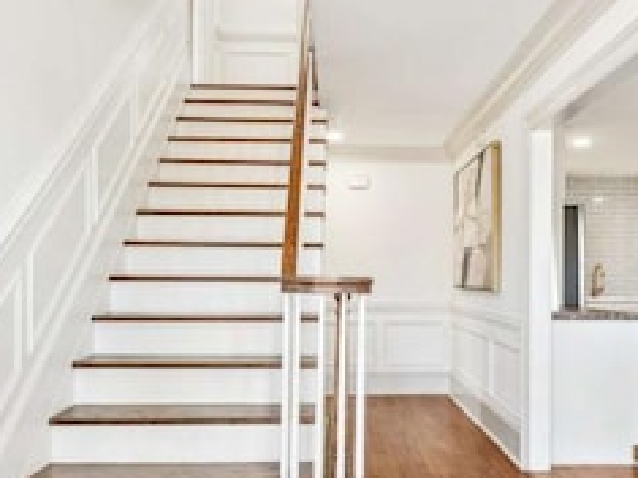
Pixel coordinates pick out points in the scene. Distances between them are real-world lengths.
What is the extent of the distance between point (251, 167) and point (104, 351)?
1752 mm

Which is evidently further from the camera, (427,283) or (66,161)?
(427,283)

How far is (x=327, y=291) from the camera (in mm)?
2514

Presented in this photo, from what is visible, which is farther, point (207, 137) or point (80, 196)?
point (207, 137)

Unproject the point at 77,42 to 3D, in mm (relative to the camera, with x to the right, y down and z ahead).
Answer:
(-1016, -816, 3515)

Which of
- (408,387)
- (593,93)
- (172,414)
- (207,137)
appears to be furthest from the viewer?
(408,387)

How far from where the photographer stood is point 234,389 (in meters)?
3.23

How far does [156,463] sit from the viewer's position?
2963mm

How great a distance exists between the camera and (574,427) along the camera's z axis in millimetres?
4582

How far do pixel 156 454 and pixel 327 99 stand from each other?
3.32 m

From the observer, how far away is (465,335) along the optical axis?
20.9ft

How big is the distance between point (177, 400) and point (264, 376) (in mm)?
379

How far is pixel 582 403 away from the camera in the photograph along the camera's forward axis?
459cm

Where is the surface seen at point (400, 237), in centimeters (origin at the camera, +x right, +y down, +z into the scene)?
(76, 1, 730)

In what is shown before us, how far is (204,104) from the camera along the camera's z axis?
19.2ft

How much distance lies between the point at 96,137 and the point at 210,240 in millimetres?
853

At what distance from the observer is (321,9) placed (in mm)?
3891

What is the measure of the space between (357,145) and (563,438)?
140 inches

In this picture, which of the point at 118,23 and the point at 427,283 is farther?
the point at 427,283

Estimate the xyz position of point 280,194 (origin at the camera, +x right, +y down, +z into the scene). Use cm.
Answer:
(-21, -24, 464)

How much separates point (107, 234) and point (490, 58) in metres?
2.40

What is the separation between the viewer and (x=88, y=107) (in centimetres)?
359

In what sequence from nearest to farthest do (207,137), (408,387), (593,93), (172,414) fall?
1. (172,414)
2. (593,93)
3. (207,137)
4. (408,387)
